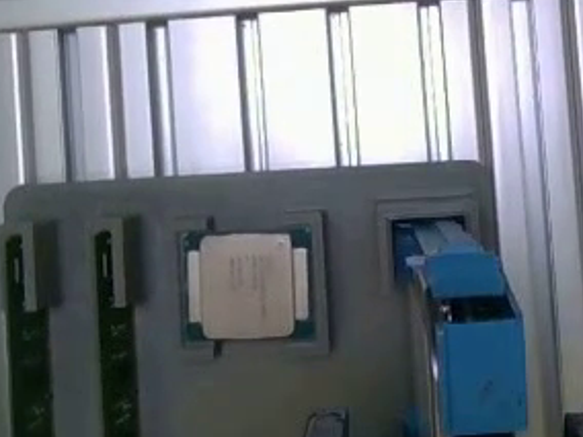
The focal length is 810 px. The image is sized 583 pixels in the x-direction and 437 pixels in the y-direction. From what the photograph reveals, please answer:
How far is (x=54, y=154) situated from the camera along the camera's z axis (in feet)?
1.18

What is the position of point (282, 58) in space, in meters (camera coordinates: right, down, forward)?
(-0.004, -0.069, 0.345)

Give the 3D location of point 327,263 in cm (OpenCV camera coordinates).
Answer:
(1.6, 1.8, 33.9)

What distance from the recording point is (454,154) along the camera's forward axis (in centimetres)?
33.7

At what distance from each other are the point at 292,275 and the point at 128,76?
0.369 feet

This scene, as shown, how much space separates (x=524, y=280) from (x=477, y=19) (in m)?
0.11

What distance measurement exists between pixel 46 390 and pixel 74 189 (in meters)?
0.08

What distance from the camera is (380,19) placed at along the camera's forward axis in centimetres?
33.8

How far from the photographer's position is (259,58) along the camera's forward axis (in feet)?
1.14

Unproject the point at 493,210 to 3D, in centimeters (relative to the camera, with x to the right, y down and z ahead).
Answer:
(8.5, -0.3, 33.5)

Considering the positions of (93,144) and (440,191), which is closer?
(440,191)

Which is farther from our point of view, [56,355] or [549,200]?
[56,355]

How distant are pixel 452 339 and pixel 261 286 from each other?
15.4cm

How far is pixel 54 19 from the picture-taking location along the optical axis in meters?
0.35

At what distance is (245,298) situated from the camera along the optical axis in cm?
33.2

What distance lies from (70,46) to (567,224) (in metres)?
0.23

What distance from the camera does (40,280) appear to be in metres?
0.34

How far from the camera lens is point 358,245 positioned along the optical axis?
1.108 ft

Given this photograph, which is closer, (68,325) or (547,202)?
(547,202)

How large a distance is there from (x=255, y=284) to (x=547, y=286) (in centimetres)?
12.1

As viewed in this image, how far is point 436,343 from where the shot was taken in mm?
190
